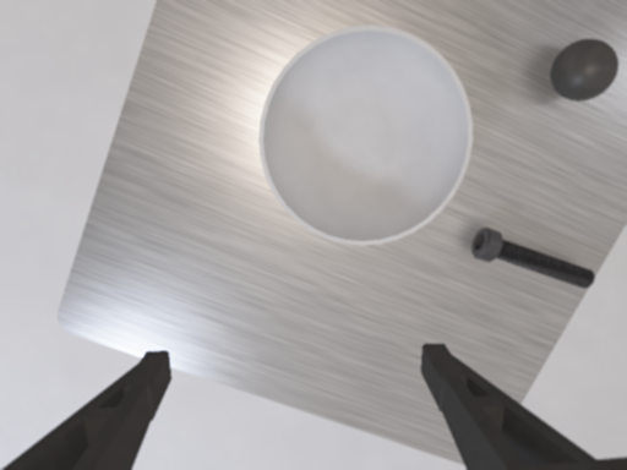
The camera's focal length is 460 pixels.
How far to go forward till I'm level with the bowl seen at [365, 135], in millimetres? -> roughly 227 mm
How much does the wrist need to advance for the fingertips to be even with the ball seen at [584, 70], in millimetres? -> roughly 196 mm
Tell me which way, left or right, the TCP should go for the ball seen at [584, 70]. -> right
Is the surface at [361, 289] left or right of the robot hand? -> right
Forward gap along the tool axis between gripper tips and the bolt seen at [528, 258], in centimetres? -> roughly 21.3 cm
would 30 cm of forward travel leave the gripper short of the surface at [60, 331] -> no
